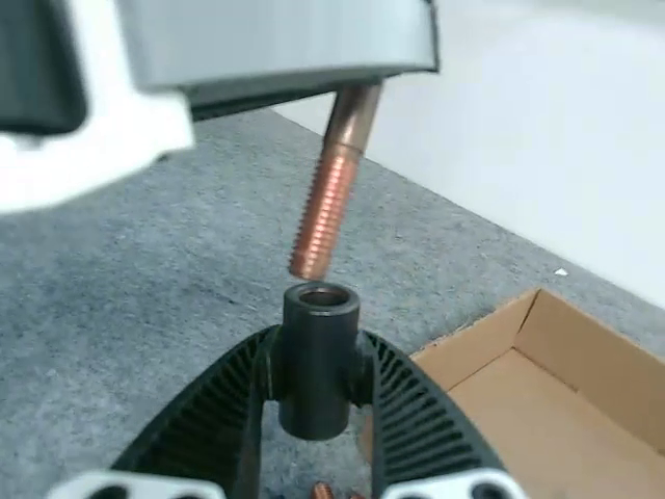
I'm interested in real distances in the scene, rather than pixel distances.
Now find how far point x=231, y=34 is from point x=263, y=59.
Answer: Point x=263, y=59 and point x=231, y=34 sit about 0.005 m from each other.
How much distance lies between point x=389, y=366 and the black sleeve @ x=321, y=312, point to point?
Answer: The black sleeve @ x=321, y=312 lies at a distance from point x=389, y=366 of about 0.021 m.
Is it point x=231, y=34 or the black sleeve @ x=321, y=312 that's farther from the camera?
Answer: Between point x=231, y=34 and the black sleeve @ x=321, y=312, the greater distance from the camera belongs to the black sleeve @ x=321, y=312.
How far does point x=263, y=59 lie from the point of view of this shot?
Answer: The distance from the camera to point x=263, y=59 is 0.063 m.
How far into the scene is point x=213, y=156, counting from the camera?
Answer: Seen from the camera, point x=213, y=156 lies at a depth of 0.527 m.
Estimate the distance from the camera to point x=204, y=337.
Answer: Judging by eye, point x=204, y=337 is 0.287 m from the camera.
